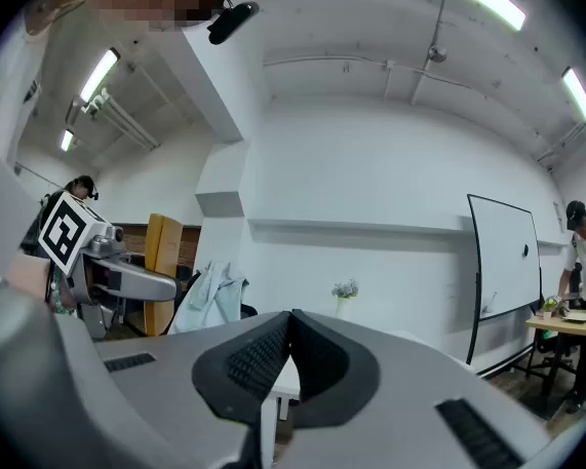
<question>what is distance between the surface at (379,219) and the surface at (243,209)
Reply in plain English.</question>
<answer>The distance separating the surface at (379,219) and the surface at (243,209) is roughly 38.6in.</answer>
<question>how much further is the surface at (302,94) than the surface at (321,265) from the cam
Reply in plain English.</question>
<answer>The additional distance from the camera to the surface at (302,94), beyond the surface at (321,265), is 15.2in.</answer>
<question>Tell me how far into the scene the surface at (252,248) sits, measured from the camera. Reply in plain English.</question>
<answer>The surface at (252,248) is at a depth of 49.1in.</answer>
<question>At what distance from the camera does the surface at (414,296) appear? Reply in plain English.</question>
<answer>The surface at (414,296) sits 37.7in from the camera.</answer>
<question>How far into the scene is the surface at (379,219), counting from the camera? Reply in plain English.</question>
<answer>The camera sees the surface at (379,219) at a depth of 39.6in.</answer>
